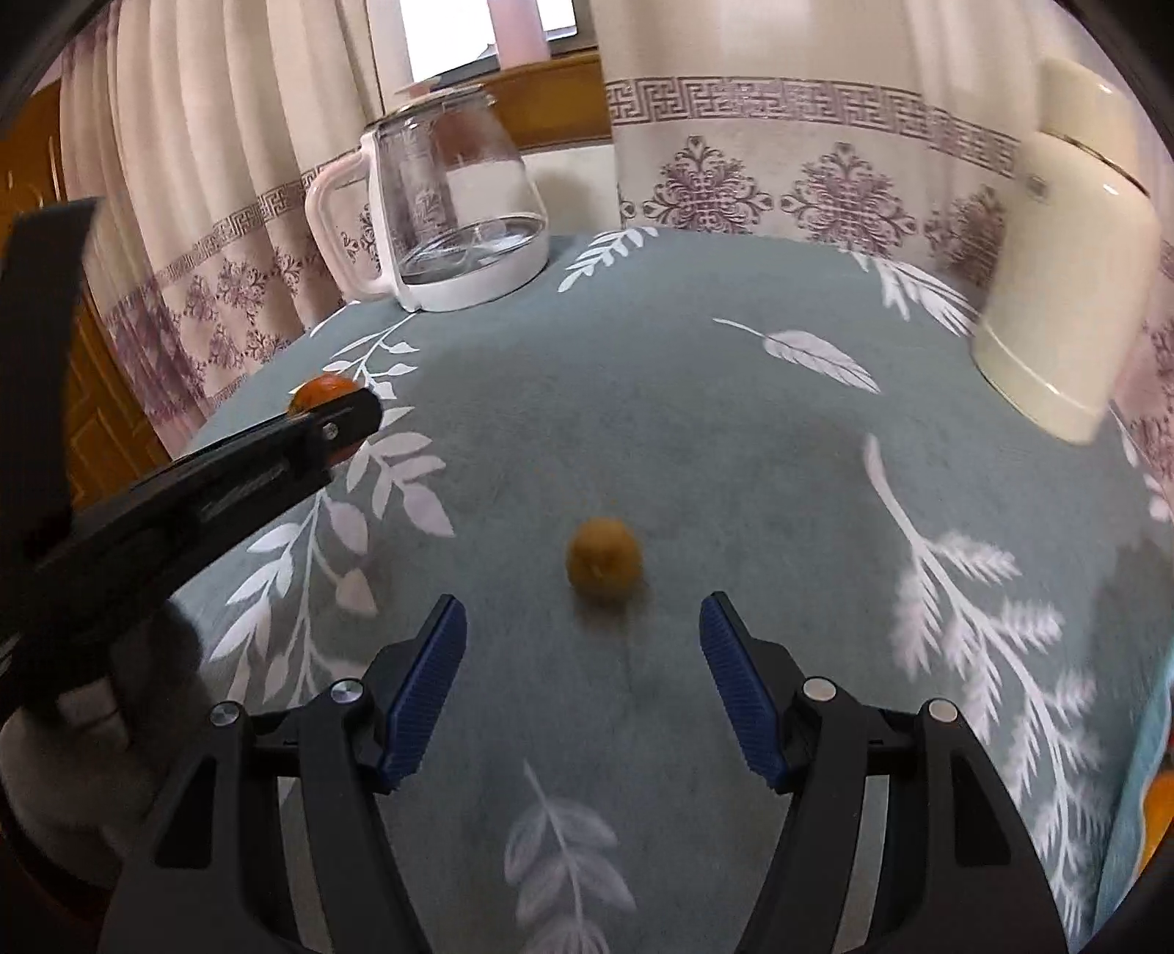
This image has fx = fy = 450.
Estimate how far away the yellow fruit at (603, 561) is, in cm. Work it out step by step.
Actual span ≈ 2.8 cm
Opposite edges: (603, 518), (603, 600)
Span in the image = 600 − 518 = 82 px
Depth = focal length × actual span ÷ span in the image = 450 × 2.8 ÷ 82 = 15.4 cm
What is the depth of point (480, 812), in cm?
11.0
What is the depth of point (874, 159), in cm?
28.0
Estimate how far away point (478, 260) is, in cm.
33.6
